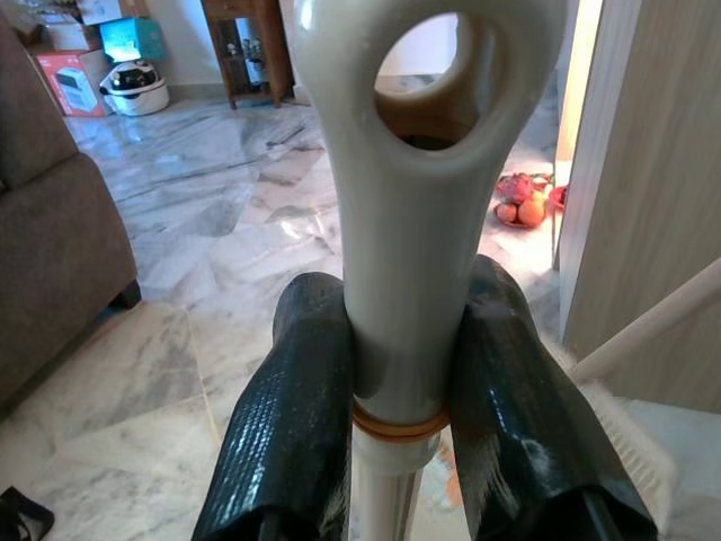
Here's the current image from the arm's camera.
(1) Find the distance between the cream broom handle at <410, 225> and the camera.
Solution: 6.2cm
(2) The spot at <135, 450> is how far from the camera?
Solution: 96.4cm
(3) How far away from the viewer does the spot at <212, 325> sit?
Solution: 124.6cm
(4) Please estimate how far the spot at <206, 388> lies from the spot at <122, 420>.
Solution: 19.2cm
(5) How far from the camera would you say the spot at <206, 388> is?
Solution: 107.5cm
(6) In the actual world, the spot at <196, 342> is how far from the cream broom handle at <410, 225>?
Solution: 123.9cm
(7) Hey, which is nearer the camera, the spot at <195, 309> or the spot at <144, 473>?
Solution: the spot at <144, 473>
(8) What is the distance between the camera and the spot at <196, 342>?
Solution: 120.2cm
